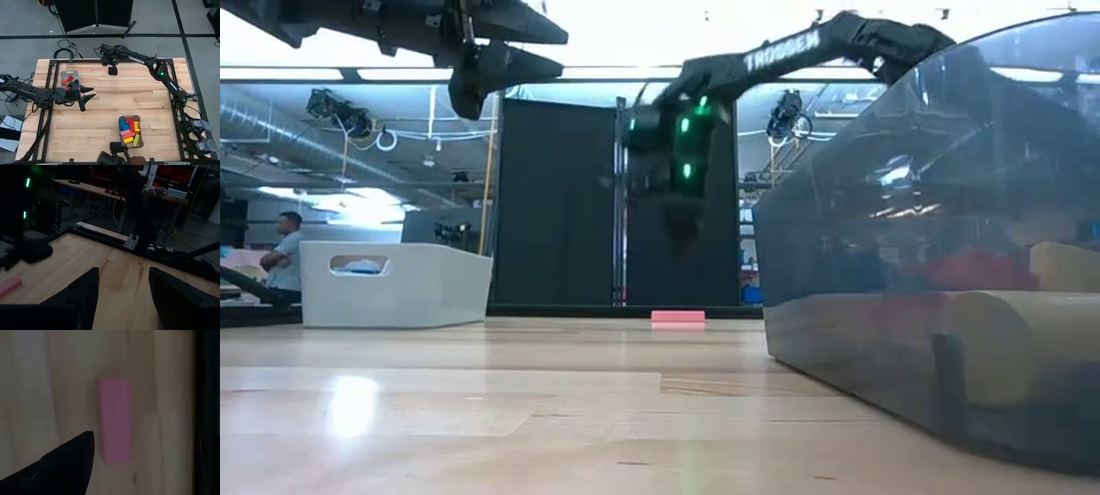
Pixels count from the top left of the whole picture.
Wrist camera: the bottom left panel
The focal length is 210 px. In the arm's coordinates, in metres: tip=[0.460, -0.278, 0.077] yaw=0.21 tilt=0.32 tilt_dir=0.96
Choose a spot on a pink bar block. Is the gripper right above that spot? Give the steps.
Pink bar block: at (114, 418)
Going straight down, the gripper lands at: (122, 414)
Error right in the picture ≈ -0.006 m
Error up in the picture ≈ -0.004 m
Picture right, in the arm's axes = (cos(yaw), sin(yaw)) = (cos(0.21), sin(0.21)) = (0.978, 0.208)
Picture up, in the arm's axes = (-sin(yaw), cos(yaw)) = (-0.208, 0.978)
Move = error right * picture right + error up * picture up = -0.006 * (0.978, 0.208) + (-0.004) * (-0.208, 0.978) = (-0.005, -0.005) m
Goal = tip + move = (0.460, -0.278) + (-0.005, -0.005) = (0.455, -0.283) m
Distance to move = sqrt((-0.005)^2 + (-0.005)^2) = 0.007 m
Lined up (within 0.02 m)? 0.007 < 0.02, so yes
